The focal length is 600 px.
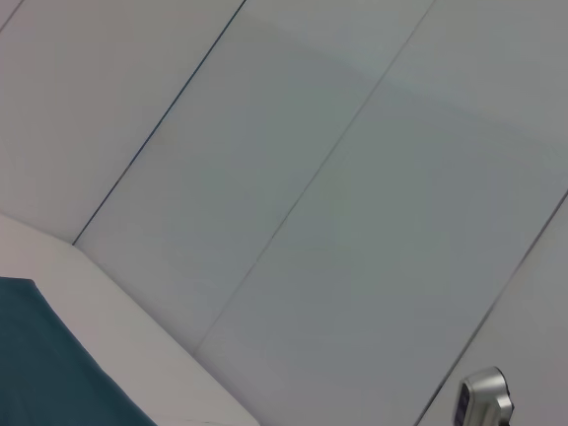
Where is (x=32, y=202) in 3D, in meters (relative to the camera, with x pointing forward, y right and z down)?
(1.144, -0.476, -0.019)

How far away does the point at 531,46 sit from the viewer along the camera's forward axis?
3.355 feet

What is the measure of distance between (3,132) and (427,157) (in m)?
0.73

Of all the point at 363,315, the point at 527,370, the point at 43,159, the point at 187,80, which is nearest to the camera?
the point at 527,370

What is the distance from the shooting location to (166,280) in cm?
115.8

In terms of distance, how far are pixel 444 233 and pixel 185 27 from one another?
0.66 m

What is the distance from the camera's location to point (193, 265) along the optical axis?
1145 millimetres

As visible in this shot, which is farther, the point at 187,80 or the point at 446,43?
the point at 187,80

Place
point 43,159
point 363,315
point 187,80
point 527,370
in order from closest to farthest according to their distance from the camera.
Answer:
point 527,370, point 363,315, point 43,159, point 187,80

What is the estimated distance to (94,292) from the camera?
1.01 m

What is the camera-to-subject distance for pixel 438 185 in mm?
1004

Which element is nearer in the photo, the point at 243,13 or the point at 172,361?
the point at 172,361

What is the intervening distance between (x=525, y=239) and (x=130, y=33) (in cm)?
78.3

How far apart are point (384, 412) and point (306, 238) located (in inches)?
12.73

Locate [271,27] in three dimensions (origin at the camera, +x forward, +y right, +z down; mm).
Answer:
(1253, -26, -385)

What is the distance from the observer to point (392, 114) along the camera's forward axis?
1083mm

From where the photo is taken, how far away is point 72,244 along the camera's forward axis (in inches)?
49.63

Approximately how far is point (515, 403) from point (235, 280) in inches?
19.89

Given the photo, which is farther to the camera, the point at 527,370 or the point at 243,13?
the point at 243,13

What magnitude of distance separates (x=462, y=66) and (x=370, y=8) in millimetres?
234

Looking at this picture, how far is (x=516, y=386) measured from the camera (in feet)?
2.80

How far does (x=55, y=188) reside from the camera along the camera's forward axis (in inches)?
46.02

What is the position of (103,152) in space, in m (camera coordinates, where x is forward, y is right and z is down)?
(1.213, -0.363, -0.122)
